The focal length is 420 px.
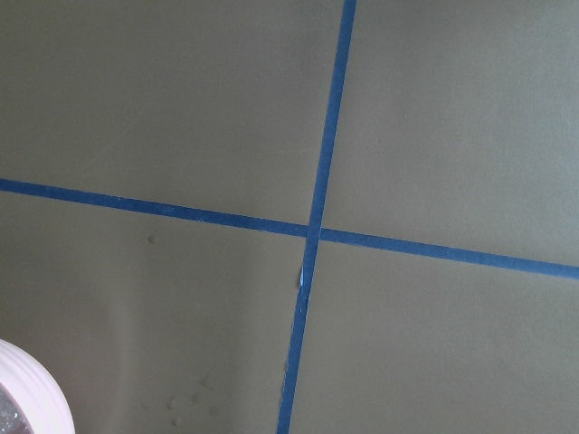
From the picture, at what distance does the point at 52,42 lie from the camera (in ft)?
1.131

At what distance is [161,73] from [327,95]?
0.138m

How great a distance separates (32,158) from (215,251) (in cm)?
17.0

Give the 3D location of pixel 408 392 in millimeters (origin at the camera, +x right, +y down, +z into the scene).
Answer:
(96, 144, 339)

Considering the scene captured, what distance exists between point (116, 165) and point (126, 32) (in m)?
0.111

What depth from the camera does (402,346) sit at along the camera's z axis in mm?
340

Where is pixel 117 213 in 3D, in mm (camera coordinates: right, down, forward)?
(-142, -2, 343)

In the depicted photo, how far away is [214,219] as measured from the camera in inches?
13.47

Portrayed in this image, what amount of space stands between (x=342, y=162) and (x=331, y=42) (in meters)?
0.099

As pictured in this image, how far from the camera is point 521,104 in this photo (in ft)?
1.121

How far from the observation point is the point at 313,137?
0.342 metres

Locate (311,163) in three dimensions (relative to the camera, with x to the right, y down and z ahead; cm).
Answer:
(1.7, -4.3, 34.2)

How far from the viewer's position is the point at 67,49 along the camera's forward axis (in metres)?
0.344

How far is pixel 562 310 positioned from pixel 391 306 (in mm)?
139

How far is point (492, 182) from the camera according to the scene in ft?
1.119

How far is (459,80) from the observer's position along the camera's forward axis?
342 millimetres

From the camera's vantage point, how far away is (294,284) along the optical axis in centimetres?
34.1

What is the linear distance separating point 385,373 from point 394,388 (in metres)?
0.014
